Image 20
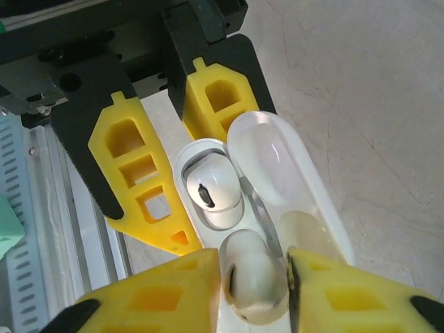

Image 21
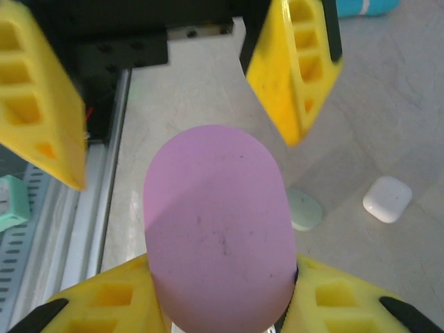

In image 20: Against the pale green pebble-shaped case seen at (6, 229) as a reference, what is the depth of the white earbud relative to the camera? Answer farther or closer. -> Closer.
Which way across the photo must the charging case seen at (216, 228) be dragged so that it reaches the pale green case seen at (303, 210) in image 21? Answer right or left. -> Right.
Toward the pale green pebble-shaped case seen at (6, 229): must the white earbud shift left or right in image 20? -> Left.
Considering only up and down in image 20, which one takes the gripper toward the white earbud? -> Up.
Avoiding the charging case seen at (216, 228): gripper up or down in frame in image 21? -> Down.
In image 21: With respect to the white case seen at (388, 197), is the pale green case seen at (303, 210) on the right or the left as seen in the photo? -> Left.
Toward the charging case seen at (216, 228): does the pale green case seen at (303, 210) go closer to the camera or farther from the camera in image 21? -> Closer.
